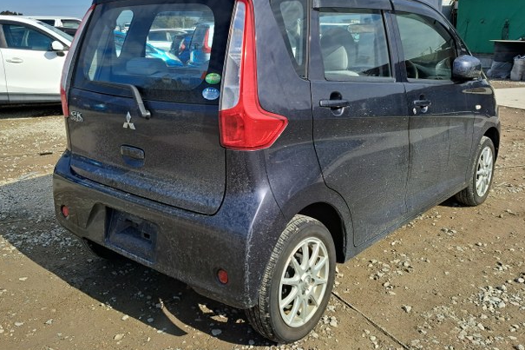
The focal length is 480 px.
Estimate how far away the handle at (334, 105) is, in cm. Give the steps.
Edge pixels: (319, 105), (349, 104)
True size ≈ 12.5 cm
Size in pixels = √((349 - 319)² + (105 - 104)²) = 30 px
Distance = focal length × true size / size in pixels = 480 × 12.5 / 30 = 200.0 cm
